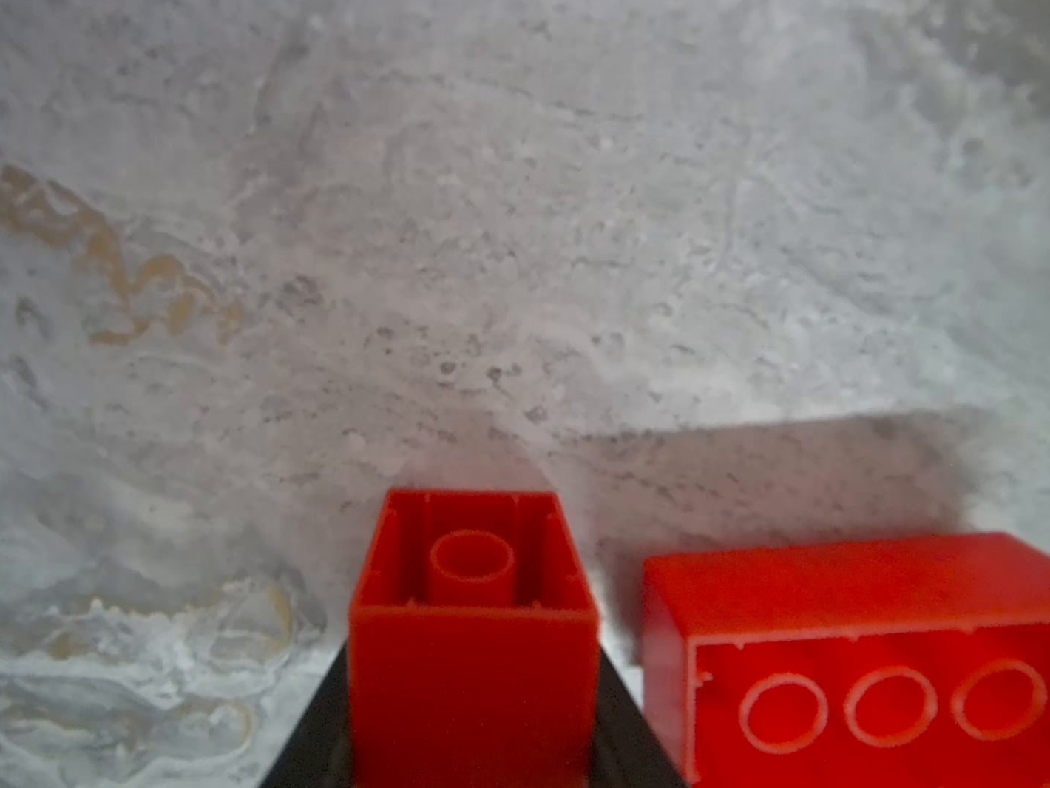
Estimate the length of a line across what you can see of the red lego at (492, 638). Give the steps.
True size: about 3.2 cm
Opposite edges: (349, 638), (597, 638)
Size in pixels = 597 - 349 = 248 px
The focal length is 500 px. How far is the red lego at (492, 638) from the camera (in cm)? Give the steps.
Depth = focal length * true size / size in pixels = 500 * 3.2 / 248 = 6.5 cm
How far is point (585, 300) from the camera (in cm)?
8.5
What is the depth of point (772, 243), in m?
0.082
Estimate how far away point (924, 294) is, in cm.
8.4
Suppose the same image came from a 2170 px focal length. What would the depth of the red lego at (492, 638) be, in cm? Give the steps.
Depth = focal length * true size / size in pixels = 2170 * 3.2 / 248 = 28.0 cm
